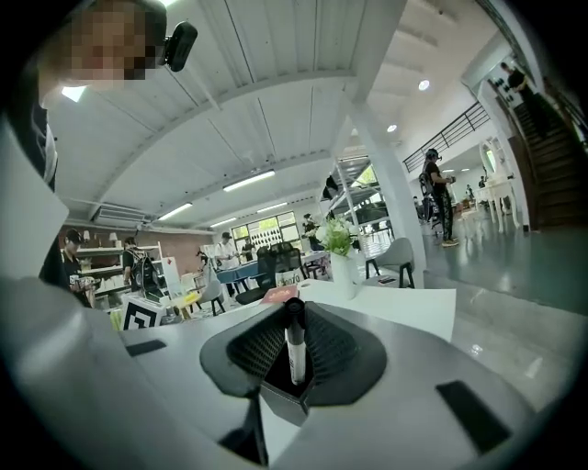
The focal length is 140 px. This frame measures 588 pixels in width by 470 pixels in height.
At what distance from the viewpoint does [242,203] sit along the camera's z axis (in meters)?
4.250

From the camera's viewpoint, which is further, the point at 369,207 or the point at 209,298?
the point at 369,207

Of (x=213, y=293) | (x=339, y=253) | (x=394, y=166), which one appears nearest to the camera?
(x=339, y=253)

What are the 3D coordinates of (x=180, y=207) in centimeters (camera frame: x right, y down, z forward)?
(-279.5, -66.9, 285.1)

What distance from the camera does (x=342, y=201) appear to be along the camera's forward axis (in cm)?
188.8

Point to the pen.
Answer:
(294,353)

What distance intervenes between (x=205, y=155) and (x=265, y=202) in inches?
93.68

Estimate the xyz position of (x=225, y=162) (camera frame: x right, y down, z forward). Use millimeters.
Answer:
(-1394, -1473, 2493)

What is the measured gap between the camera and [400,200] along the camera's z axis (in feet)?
4.279

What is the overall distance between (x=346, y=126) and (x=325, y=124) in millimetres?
433

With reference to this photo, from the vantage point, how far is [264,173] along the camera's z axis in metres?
2.698

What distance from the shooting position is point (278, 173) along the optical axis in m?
3.536

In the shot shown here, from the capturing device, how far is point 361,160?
167.1cm

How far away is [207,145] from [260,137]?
0.915 m

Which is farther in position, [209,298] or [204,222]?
[204,222]

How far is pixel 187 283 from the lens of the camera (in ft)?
11.028

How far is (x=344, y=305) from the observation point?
47.7cm

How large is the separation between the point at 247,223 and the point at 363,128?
395.4 centimetres
